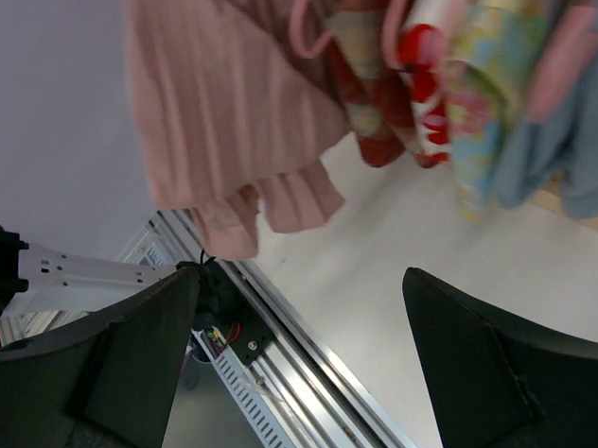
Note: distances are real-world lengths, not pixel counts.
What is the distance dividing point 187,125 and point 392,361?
1.305 ft

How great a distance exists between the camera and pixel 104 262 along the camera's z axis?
44.4cm

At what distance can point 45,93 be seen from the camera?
1.831ft

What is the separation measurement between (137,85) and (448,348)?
23.7 centimetres

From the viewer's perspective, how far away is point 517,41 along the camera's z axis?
20.4cm

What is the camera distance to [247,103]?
0.892 feet

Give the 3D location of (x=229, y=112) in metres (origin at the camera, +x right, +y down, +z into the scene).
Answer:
(-0.051, -0.082, 0.272)

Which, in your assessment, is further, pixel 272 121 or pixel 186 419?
pixel 186 419

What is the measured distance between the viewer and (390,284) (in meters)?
0.527

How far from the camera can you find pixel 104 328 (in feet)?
0.283

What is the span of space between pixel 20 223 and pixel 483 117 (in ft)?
2.385

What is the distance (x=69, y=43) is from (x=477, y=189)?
58.6 cm

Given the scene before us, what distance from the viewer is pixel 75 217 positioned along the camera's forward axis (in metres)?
0.701

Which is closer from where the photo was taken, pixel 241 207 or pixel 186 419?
pixel 241 207

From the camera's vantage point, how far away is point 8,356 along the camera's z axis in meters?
0.064

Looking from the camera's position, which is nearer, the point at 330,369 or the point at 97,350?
the point at 97,350

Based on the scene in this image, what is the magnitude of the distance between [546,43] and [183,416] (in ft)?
2.240

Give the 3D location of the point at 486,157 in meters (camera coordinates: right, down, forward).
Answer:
(0.140, -0.050, 0.273)

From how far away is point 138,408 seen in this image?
0.097 meters

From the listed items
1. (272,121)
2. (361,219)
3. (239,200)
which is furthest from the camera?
(361,219)

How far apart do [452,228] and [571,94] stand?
0.316m

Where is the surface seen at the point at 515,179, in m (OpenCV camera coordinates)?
(0.160, -0.033, 0.271)

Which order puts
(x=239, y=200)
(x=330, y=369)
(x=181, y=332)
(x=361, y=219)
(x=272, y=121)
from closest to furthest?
(x=181, y=332) < (x=272, y=121) < (x=239, y=200) < (x=330, y=369) < (x=361, y=219)
